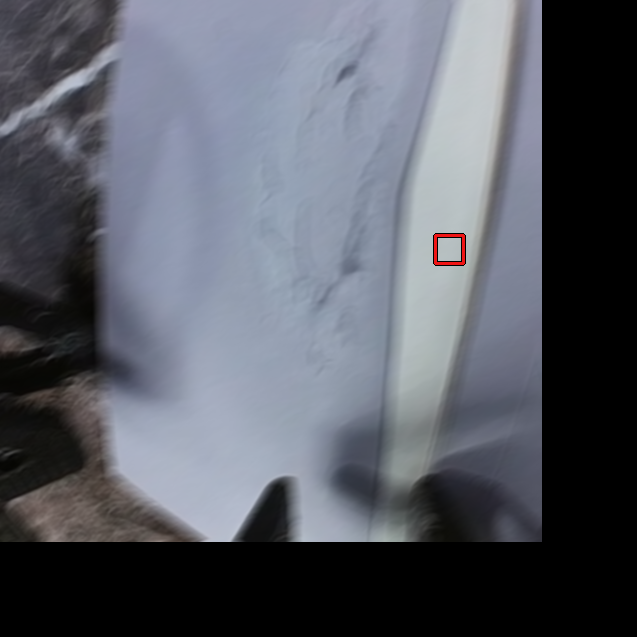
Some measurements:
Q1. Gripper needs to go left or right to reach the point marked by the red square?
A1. right

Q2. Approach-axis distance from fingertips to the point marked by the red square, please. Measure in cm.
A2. 1.5 cm

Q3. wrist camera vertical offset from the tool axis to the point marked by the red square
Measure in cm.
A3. up: 4.8 cm

